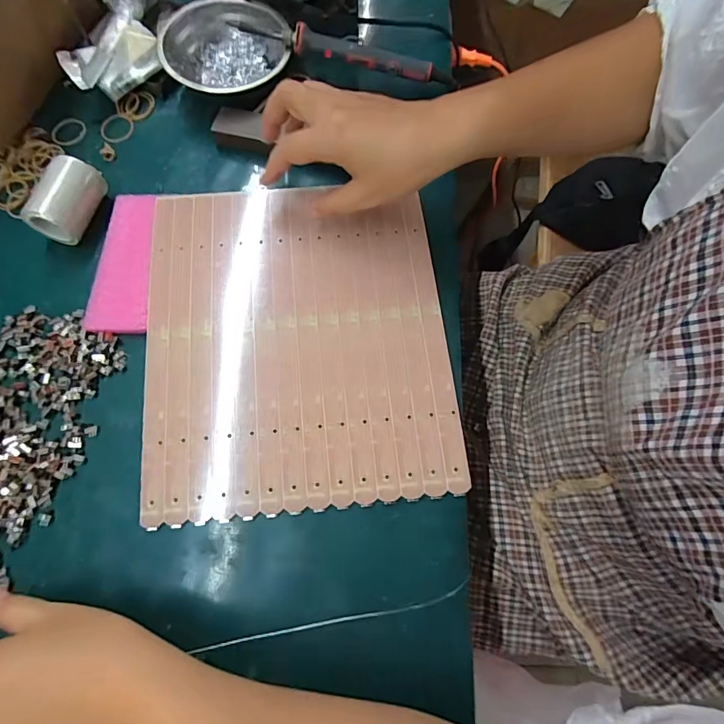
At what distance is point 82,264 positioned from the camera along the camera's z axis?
39.4cm

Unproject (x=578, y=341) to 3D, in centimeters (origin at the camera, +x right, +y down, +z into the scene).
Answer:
(19.0, -1.8, 37.9)

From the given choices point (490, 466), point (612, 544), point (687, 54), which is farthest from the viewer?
point (490, 466)

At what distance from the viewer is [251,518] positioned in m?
0.312

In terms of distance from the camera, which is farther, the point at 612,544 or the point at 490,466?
the point at 490,466

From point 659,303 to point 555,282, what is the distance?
21.5cm

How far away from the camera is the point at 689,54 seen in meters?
0.286

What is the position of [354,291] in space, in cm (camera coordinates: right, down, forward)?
(-0.6, -6.0, 36.7)

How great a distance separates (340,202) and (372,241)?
0.185 feet

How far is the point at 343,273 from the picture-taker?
374 millimetres

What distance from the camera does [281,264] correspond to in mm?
377

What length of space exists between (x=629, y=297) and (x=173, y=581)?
37.5 cm

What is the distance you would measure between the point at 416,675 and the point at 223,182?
0.424 metres

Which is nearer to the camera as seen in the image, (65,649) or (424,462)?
(65,649)

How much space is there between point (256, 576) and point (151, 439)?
0.128 metres

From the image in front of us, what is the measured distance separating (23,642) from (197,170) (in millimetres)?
388

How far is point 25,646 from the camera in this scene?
230 millimetres

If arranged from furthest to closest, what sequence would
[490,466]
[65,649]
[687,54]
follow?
[490,466], [687,54], [65,649]

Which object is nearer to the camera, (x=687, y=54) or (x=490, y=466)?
(x=687, y=54)

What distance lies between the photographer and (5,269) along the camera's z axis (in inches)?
15.65

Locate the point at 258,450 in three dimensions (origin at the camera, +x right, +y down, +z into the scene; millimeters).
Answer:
(-78, 67, 325)

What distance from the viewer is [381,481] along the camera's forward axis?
31.8cm

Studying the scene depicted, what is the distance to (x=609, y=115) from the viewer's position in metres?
0.325
